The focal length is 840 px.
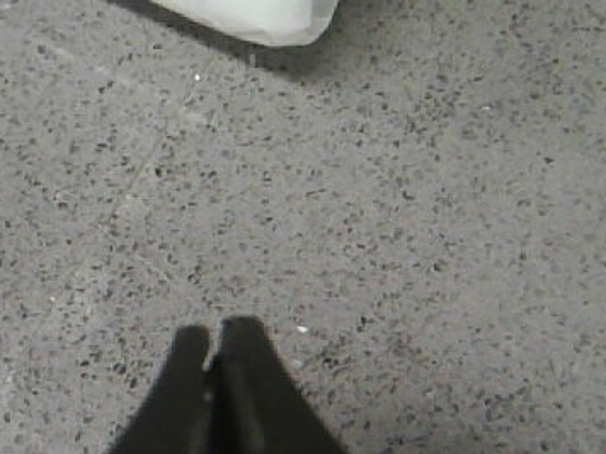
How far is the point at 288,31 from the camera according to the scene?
261mm

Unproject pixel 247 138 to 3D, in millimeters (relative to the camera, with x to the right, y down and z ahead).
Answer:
(-19, -30, 285)

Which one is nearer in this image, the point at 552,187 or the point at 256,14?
the point at 256,14

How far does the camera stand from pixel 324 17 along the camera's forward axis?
27.3 cm

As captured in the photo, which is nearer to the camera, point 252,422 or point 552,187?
point 252,422

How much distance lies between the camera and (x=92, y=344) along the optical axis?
256mm

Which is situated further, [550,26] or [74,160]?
[550,26]

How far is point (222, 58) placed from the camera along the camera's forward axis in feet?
0.969

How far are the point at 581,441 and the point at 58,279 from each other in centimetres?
16.3

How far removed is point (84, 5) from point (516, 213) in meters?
0.169

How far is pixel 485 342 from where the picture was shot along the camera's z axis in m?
0.267

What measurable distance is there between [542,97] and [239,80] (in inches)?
4.15

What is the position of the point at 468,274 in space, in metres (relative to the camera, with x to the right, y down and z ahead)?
(0.052, 0.015, 0.274)

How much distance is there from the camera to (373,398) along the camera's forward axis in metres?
0.258

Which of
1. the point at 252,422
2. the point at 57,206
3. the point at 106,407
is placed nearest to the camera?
the point at 252,422

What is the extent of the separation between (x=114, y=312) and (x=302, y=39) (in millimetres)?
105

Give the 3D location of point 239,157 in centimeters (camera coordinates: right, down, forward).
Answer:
(-2.2, -2.4, 28.2)

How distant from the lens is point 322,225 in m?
0.276

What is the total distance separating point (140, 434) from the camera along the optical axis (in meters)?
0.084

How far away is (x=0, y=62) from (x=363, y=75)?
130mm

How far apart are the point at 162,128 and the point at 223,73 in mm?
30

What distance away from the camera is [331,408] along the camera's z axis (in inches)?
10.07

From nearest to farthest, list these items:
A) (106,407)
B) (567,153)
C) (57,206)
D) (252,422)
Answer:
(252,422) < (106,407) < (57,206) < (567,153)
